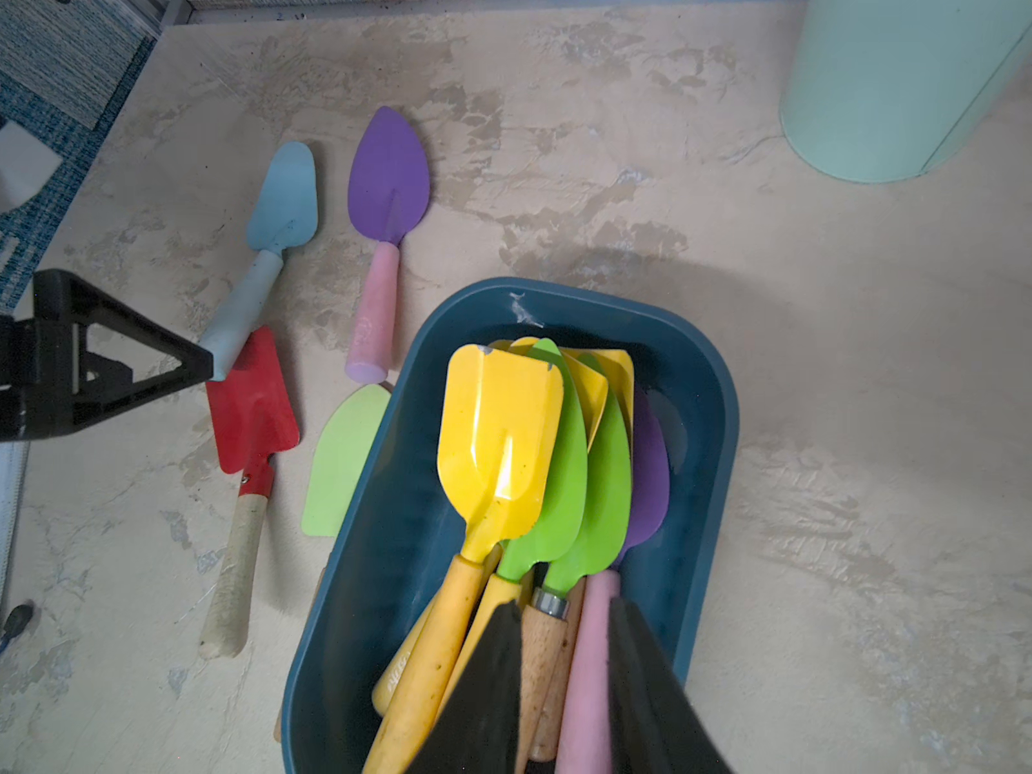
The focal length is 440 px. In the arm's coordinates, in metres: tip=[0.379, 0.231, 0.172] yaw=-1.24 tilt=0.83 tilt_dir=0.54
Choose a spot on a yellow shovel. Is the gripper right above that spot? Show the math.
Yellow shovel: pixel (502, 391)
Where the gripper would land: (626, 582)
Offset right in the image ≈ -0.053 m
Offset up in the image ≈ 0.085 m
Image right, in the arm's axes = (cos(yaw), sin(yaw)) = (cos(-1.24), sin(-1.24)) = (0.325, -0.946)
Image up, in the arm's axes = (-sin(yaw), cos(yaw)) = (0.946, 0.325)
Move = offset right * image right + offset up * image up = -0.053 * (0.325, -0.946) + 0.085 * (0.946, 0.325) = (0.063, 0.078) m
Target = tip + move = (0.379, 0.231) + (0.063, 0.078) = (0.442, 0.309) m
Length of the move = sqrt(0.063^2 + 0.078^2) = 0.100 m
Lined up (within 0.02 m)? 0.100 >= 0.02, so no
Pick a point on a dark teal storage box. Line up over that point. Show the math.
Dark teal storage box: pixel (403, 530)
Where the gripper would land: (626, 582)
Offset right in the image ≈ -0.122 m
Offset up in the image ≈ 0.024 m
Image right, in the arm's axes = (cos(yaw), sin(yaw)) = (cos(-1.24), sin(-1.24)) = (0.325, -0.946)
Image up, in the arm's axes = (-sin(yaw), cos(yaw)) = (0.946, 0.325)
Move = offset right * image right + offset up * image up = -0.122 * (0.325, -0.946) + 0.024 * (0.946, 0.325) = (-0.017, 0.123) m
Target = tip + move = (0.379, 0.231) + (-0.017, 0.123) = (0.362, 0.354) m
Length of the move = sqrt((-0.017)^2 + 0.123^2) = 0.124 m
Lined up already (within 0.02 m)? 0.124 >= 0.02, so no
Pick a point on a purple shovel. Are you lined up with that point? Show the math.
Purple shovel: pixel (390, 175)
Where the gripper would land: (626, 582)
Offset right in the image ≈ -0.176 m
Offset up in the image ≈ 0.277 m
Image right, in the arm's axes = (cos(yaw), sin(yaw)) = (cos(-1.24), sin(-1.24)) = (0.325, -0.946)
Image up, in the arm's axes = (-sin(yaw), cos(yaw)) = (0.946, 0.325)
Move = offset right * image right + offset up * image up = -0.176 * (0.325, -0.946) + 0.277 * (0.946, 0.325) = (0.205, 0.257) m
Target = tip + move = (0.379, 0.231) + (0.205, 0.257) = (0.584, 0.488) m
Length of the move = sqrt(0.205^2 + 0.257^2) = 0.329 m
Lined up (within 0.02 m)? 0.329 >= 0.02, so no
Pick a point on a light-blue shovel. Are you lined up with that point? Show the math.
Light-blue shovel: pixel (282, 224)
Where the gripper would land: (626, 582)
Offset right in the image ≈ -0.272 m
Offset up in the image ≈ 0.250 m
Image right, in the arm's axes = (cos(yaw), sin(yaw)) = (cos(-1.24), sin(-1.24)) = (0.325, -0.946)
Image up, in the arm's axes = (-sin(yaw), cos(yaw)) = (0.946, 0.325)
Move = offset right * image right + offset up * image up = -0.272 * (0.325, -0.946) + 0.250 * (0.946, 0.325) = (0.148, 0.339) m
Target = tip + move = (0.379, 0.231) + (0.148, 0.339) = (0.527, 0.570) m
Length of the move = sqrt(0.148^2 + 0.339^2) = 0.370 m
Lined up (within 0.02 m)? 0.370 >= 0.02, so no
